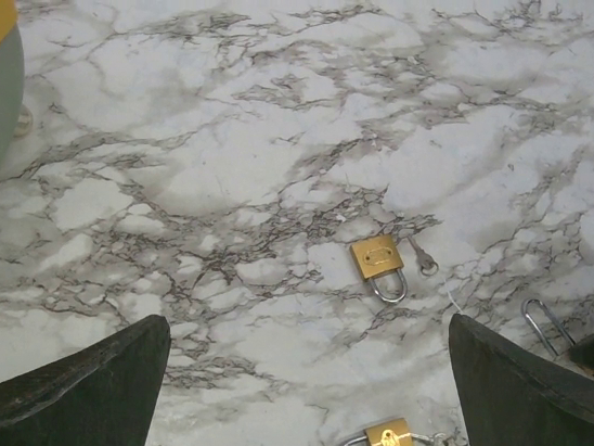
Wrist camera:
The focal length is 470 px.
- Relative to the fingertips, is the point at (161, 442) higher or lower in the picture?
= lower
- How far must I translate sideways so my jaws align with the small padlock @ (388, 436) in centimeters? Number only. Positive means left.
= -4.9
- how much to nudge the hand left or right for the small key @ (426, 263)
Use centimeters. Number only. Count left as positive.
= -9.1
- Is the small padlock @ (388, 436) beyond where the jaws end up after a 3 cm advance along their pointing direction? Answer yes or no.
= yes
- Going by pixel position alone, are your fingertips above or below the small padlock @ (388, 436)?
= above
